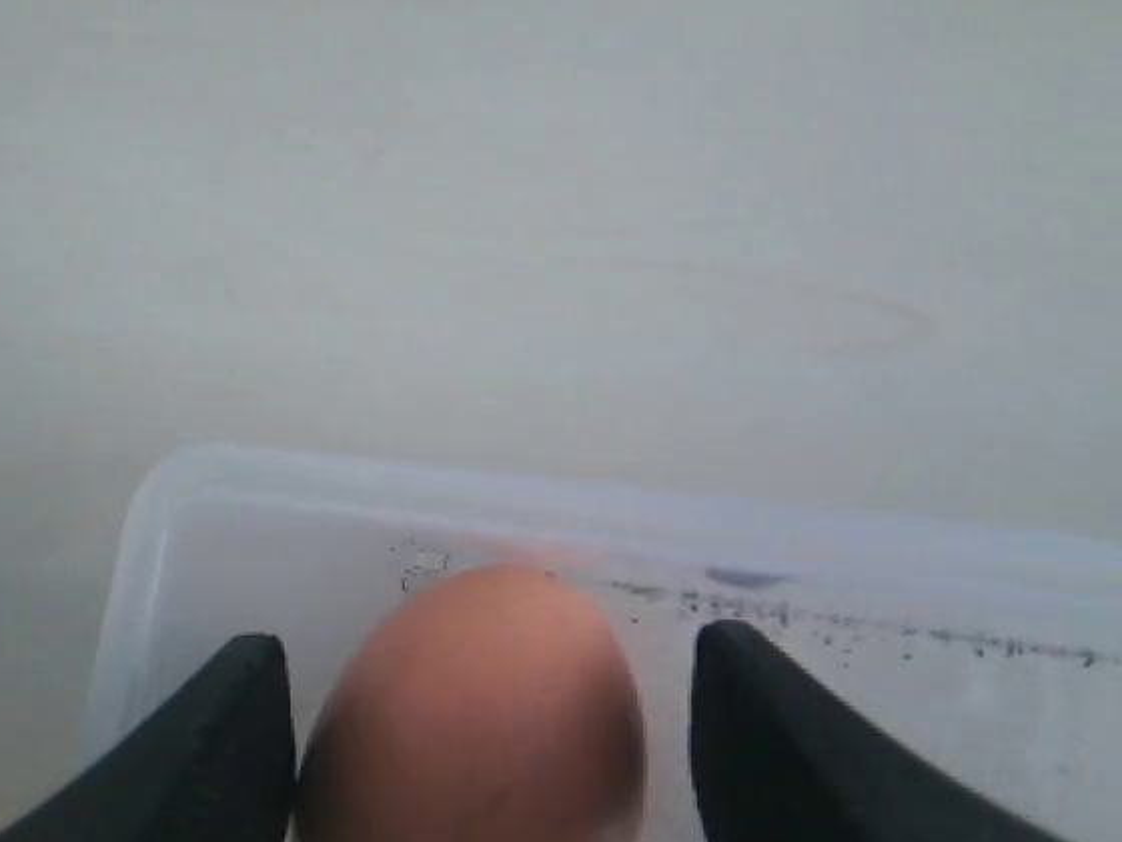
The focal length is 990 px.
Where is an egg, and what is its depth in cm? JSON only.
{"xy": [471, 754], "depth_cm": 10.2}
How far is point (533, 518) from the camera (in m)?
0.160
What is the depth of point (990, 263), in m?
0.148
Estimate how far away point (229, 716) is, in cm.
9.5
